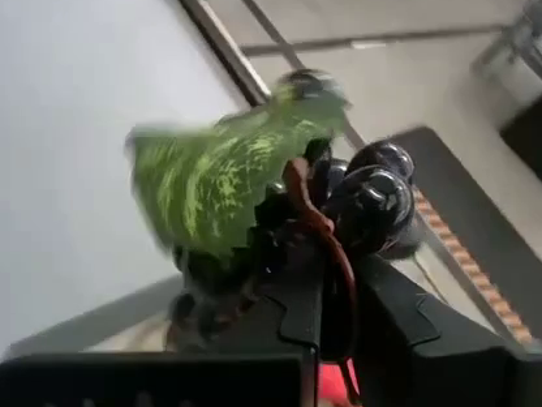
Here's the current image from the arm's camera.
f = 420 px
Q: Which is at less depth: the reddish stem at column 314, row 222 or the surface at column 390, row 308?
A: The nearer one is the surface at column 390, row 308.
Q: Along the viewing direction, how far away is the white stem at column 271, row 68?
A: I don't see any white stem in this image.
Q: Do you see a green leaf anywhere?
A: yes
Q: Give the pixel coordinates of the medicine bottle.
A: This photo doesn't show any medicine bottle.
